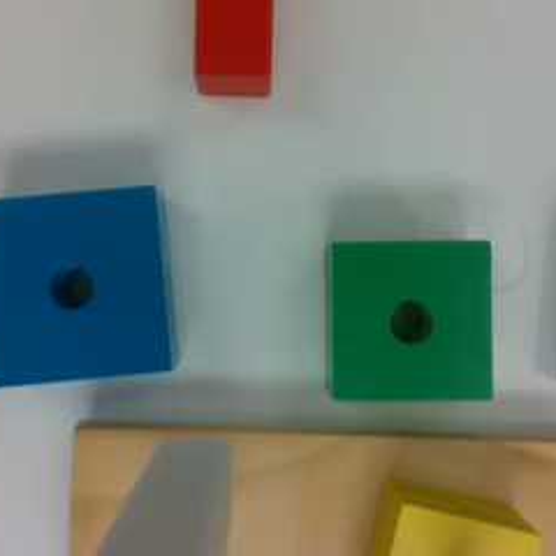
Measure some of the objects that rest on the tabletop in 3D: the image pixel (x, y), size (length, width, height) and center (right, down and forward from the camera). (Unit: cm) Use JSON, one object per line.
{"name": "green square block", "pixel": [411, 320], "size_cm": [6.0, 5.9, 3.0], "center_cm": [4.9, 1.6, 28.2]}

